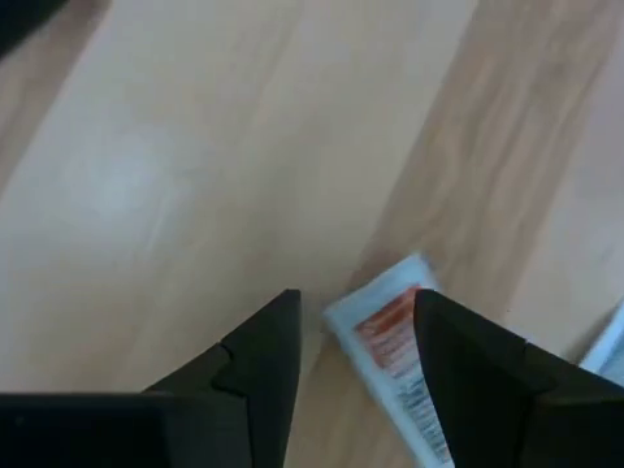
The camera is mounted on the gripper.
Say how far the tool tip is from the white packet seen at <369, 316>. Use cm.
0.6 cm
